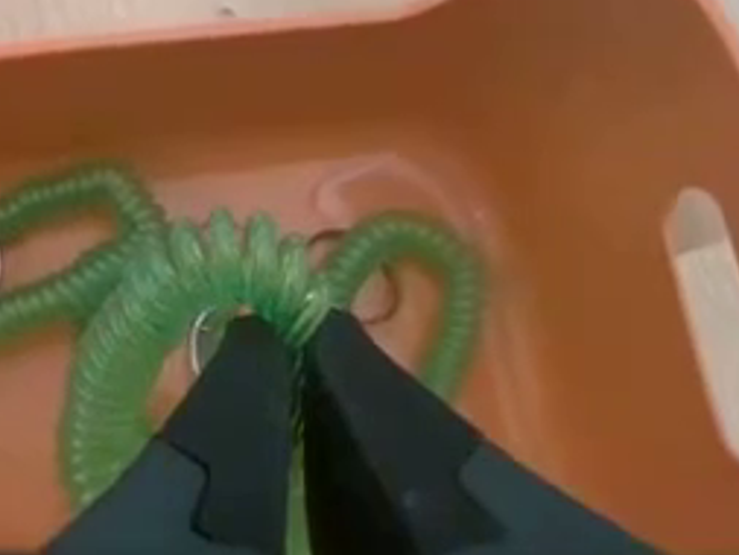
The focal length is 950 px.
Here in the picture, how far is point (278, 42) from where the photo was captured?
0.174 m

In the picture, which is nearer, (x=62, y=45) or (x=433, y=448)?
(x=433, y=448)

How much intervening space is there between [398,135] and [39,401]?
98mm

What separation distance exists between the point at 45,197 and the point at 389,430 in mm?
139

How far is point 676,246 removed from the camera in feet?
0.609

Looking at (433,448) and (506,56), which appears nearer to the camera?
(433,448)

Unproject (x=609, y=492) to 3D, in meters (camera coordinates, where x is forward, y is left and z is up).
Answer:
(0.204, -0.047, -0.043)

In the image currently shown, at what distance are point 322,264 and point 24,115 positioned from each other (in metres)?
0.072

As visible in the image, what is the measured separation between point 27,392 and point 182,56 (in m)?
0.077

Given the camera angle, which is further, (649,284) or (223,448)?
(649,284)

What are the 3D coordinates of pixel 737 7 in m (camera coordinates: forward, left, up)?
(0.258, -0.093, 0.070)

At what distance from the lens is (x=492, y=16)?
0.179 meters

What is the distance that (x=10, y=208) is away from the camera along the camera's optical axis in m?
0.194

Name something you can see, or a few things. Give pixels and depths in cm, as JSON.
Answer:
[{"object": "green keychain", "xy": [150, 349], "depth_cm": 10.3}]

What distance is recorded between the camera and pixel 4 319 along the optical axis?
0.622ft

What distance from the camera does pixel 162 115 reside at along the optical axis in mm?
189

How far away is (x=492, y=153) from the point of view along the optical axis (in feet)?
0.698

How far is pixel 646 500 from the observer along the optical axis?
0.637ft
